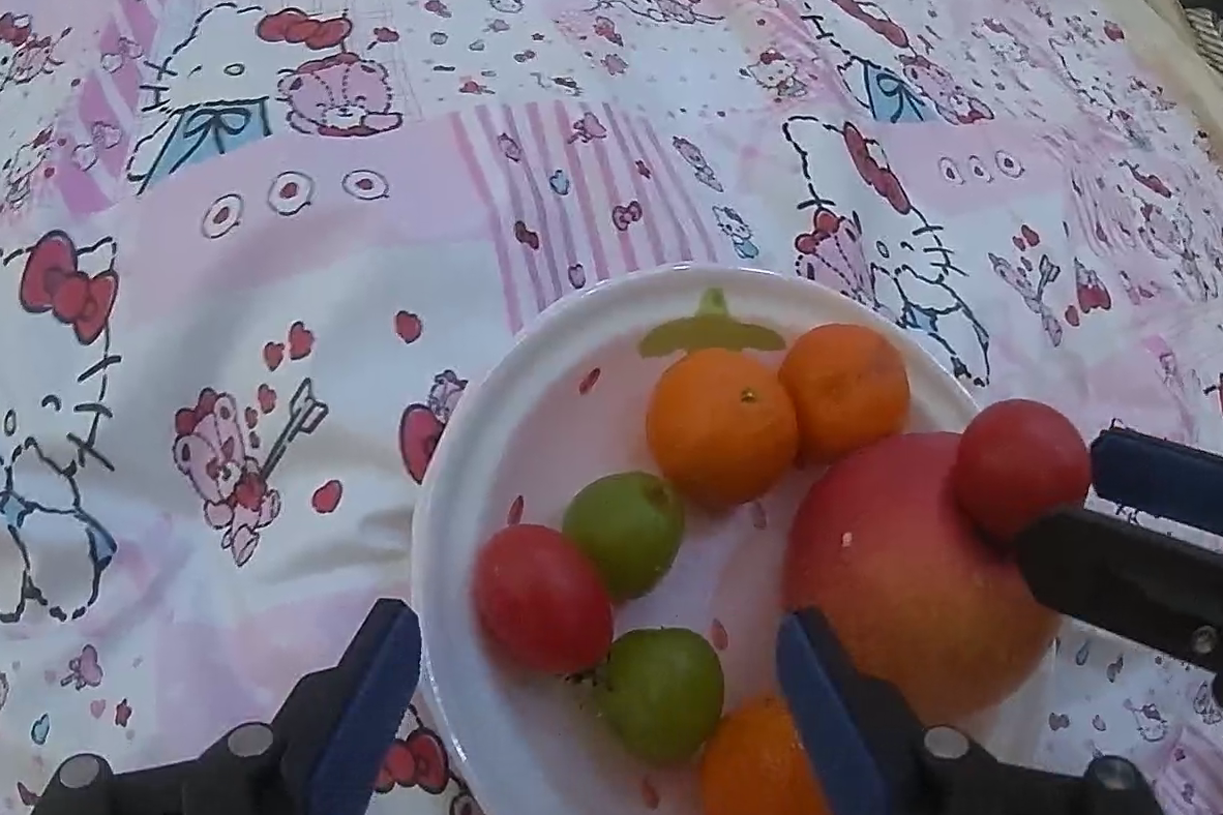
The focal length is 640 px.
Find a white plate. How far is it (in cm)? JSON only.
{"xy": [487, 780], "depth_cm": 12.0}
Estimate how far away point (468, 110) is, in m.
0.200
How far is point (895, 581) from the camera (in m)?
0.127
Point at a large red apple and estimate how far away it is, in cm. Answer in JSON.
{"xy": [914, 572], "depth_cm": 12.5}
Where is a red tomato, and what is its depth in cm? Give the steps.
Position in the image: (541, 600)
Endpoints: (485, 544), (600, 659)
Span in pixels = √((600 − 485)² + (659 − 544)²) = 163 px
True span ≈ 3.8 cm
Distance = focal length × true span / span in pixels = 640 × 3.8 / 163 = 14.9 cm
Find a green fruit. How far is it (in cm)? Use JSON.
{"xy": [661, 706], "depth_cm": 13.8}
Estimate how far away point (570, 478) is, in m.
0.176
